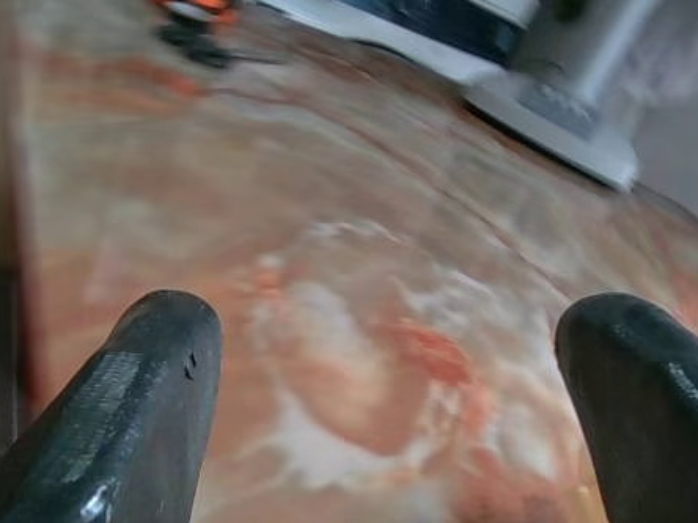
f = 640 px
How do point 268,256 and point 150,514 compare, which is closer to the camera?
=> Point 150,514
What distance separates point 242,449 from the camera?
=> 0.197 meters
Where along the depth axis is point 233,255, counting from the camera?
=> 0.289 meters
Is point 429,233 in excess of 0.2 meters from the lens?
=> Yes
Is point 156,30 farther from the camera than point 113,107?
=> Yes
